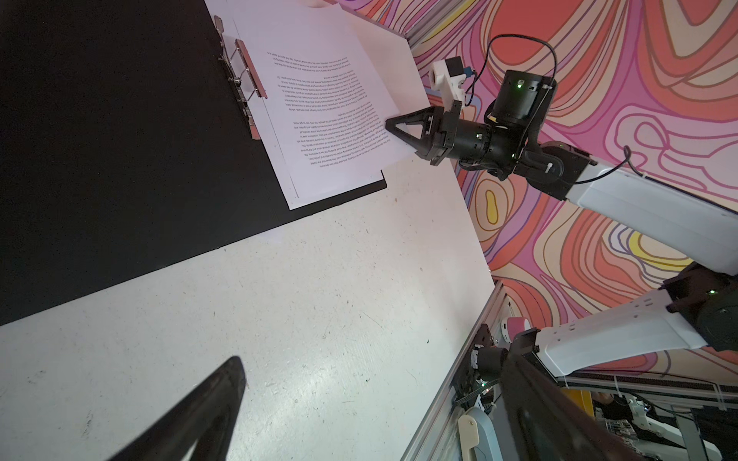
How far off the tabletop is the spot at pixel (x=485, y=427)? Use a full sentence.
The spot at pixel (x=485, y=427) is 5.4 cm above the tabletop.
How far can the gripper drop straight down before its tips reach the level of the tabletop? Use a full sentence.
To bring its tips level with the tabletop, the hand must descend 21.2 cm.
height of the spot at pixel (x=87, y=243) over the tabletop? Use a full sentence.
Measured up from the tabletop, the spot at pixel (x=87, y=243) is at 0.0 cm.
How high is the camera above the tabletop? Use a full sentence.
The camera is 28.9 cm above the tabletop.
